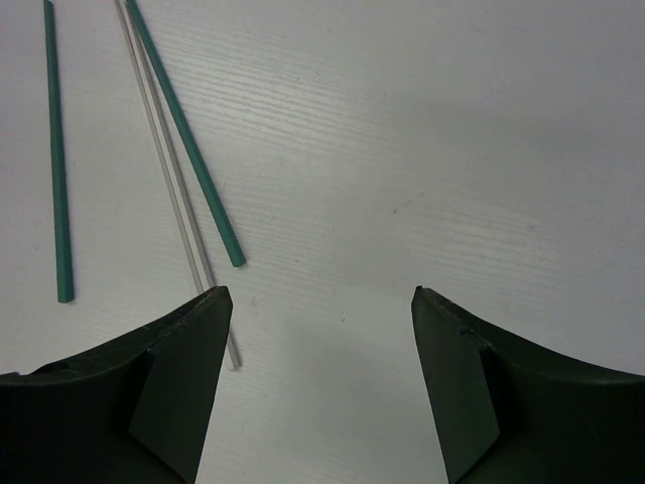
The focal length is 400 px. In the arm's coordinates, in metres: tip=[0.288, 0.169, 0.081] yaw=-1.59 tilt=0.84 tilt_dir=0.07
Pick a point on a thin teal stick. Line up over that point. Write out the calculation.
Thin teal stick: pixel (223, 222)
Spot straight below the gripper: (335, 273)
Gap right in the picture ≈ -0.066 m
Gap up in the picture ≈ 0.030 m
Picture right, in the arm's axes = (cos(yaw), sin(yaw)) = (cos(-1.59), sin(-1.59)) = (-0.019, -1.000)
Picture up, in the arm's axes = (-sin(yaw), cos(yaw)) = (1.000, -0.019)
Move = gap right * picture right + gap up * picture up = -0.066 * (-0.019, -1.000) + 0.030 * (1.000, -0.019) = (0.031, 0.065) m
Goal = tip + move = (0.288, 0.169) + (0.031, 0.065) = (0.319, 0.234) m
Length of the move = sqrt(0.031^2 + 0.065^2) = 0.072 m
Lined up to begin with (within 0.02 m)? 0.072 >= 0.02, so no
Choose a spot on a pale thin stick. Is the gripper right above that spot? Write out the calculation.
Pale thin stick: pixel (234, 360)
Spot straight below the gripper: (335, 273)
Gap right in the picture ≈ -0.061 m
Gap up in the picture ≈ -0.052 m
Picture right, in the arm's axes = (cos(yaw), sin(yaw)) = (cos(-1.59), sin(-1.59)) = (-0.019, -1.000)
Picture up, in the arm's axes = (-sin(yaw), cos(yaw)) = (1.000, -0.019)
Move = gap right * picture right + gap up * picture up = -0.061 * (-0.019, -1.000) + (-0.052) * (1.000, -0.019) = (-0.051, 0.062) m
Goal = tip + move = (0.288, 0.169) + (-0.051, 0.062) = (0.237, 0.231) m
Length of the move = sqrt((-0.051)^2 + 0.062^2) = 0.080 m
Lined up (within 0.02 m)? 0.080 >= 0.02, so no
